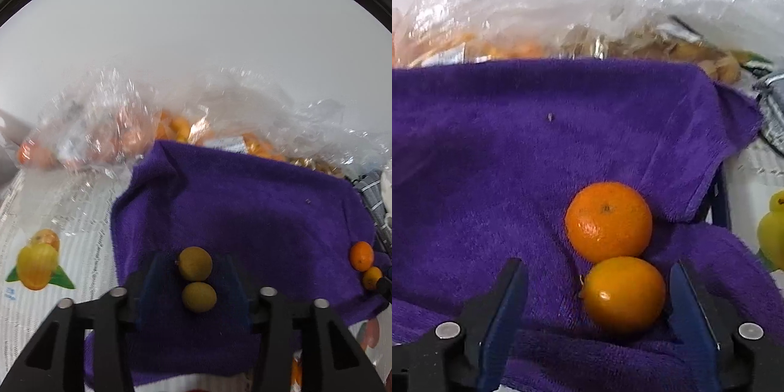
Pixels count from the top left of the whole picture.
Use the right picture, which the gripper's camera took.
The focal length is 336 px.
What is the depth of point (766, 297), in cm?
10.8
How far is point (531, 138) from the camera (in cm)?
23.3
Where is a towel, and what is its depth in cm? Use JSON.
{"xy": [484, 149], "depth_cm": 22.8}
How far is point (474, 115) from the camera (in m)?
0.260
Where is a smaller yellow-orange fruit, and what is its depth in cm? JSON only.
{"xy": [624, 295], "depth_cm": 12.5}
